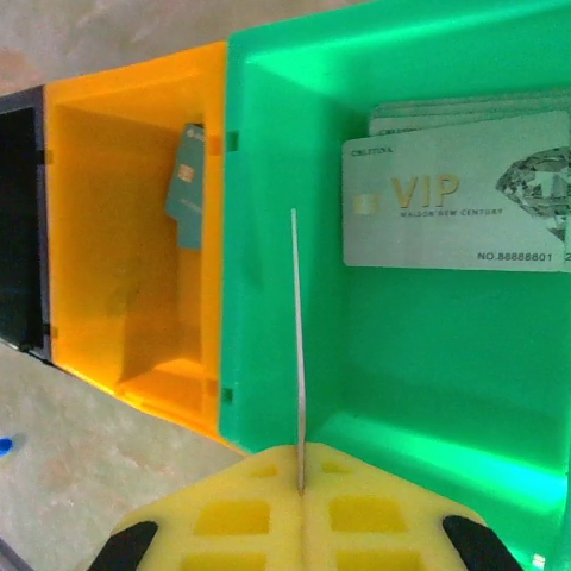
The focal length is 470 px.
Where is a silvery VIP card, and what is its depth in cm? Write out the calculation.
Location: (443, 196)
Edges: (343, 190), (565, 190)
Span in pixels = 565 - 343 = 222 px
Physical span ~ 8.3 cm
Distance from the camera = focal length * physical span / span in pixels = 470 * 8.3 / 222 = 17.6 cm
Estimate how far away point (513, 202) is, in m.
0.162
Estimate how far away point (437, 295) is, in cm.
19.1
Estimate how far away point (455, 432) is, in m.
0.195
